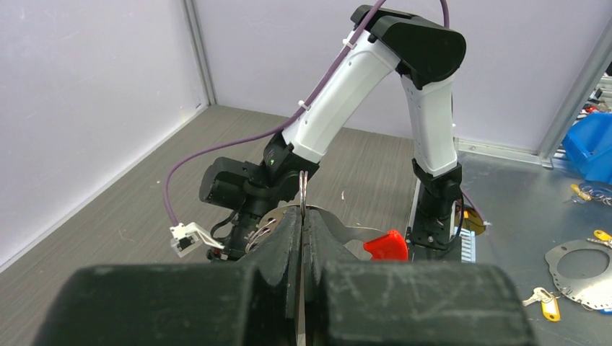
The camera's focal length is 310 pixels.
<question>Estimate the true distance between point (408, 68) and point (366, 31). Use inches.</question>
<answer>approx 3.3 in</answer>
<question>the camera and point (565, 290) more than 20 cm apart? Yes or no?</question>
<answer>yes</answer>
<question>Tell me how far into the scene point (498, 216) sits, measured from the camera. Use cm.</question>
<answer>I'd estimate 65.3 cm.</answer>
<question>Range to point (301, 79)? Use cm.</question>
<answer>92.8 cm.</answer>
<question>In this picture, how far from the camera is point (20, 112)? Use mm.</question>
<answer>It's roughly 597 mm from the lens.</answer>
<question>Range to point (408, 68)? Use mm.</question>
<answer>Roughly 421 mm from the viewpoint.</answer>
